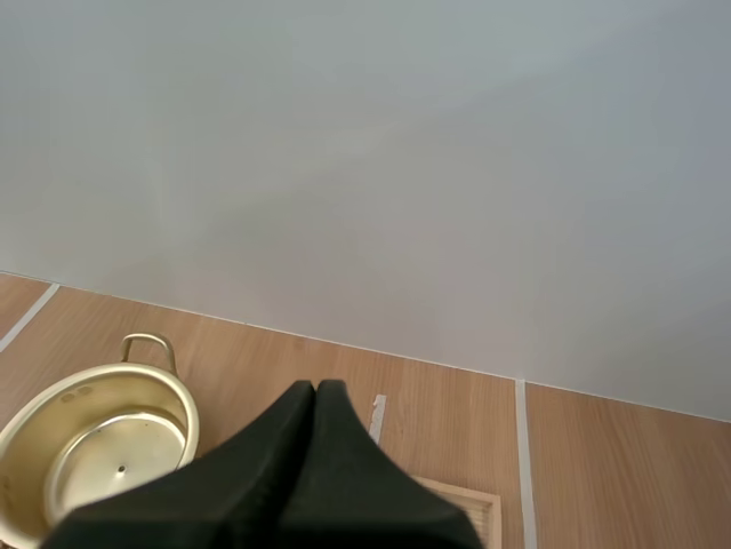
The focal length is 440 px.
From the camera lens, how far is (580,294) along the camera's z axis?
0.415 metres

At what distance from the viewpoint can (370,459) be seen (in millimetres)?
74

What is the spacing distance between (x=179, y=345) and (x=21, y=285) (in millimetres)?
244

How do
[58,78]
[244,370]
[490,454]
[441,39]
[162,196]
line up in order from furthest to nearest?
[244,370] > [490,454] > [162,196] > [58,78] > [441,39]

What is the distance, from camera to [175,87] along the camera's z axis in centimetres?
33.6

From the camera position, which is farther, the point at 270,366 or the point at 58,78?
the point at 270,366

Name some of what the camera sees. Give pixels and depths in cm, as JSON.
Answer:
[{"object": "pot", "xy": [96, 439], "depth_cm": 44.1}]

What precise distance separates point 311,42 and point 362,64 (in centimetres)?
3.7

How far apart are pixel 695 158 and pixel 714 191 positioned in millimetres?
35

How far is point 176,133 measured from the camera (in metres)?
0.368

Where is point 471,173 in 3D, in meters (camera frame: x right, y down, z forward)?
(0.080, -0.082, 0.342)

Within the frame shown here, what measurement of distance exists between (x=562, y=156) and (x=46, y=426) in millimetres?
501

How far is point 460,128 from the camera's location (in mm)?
317

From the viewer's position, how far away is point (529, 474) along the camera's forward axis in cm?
46.1

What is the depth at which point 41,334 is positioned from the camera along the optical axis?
52.8 centimetres

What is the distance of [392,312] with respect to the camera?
19.32 inches

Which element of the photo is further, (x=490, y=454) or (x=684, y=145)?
(x=490, y=454)

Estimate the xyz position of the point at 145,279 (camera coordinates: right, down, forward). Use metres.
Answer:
(-0.272, 0.001, 0.538)
